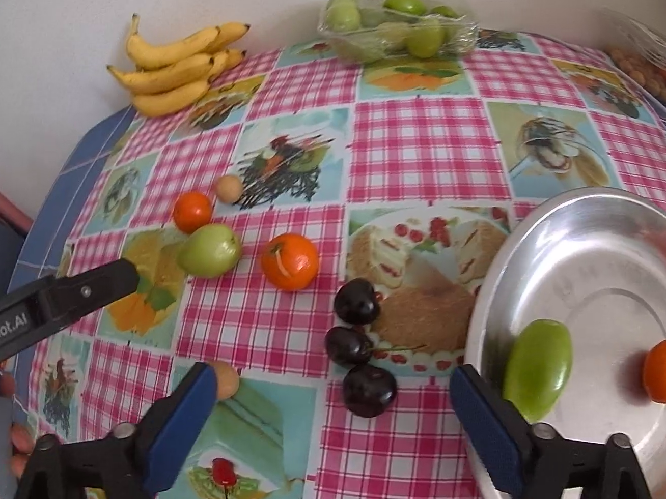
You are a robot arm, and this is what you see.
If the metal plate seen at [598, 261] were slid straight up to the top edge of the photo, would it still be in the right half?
Yes
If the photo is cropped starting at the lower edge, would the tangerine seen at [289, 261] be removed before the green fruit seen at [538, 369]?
No
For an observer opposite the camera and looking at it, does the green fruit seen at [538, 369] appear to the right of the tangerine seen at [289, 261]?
No
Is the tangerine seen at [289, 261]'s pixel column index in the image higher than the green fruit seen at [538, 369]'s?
No
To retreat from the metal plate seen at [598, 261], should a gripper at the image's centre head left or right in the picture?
Left
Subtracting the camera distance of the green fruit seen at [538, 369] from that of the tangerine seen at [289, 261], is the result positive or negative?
Positive
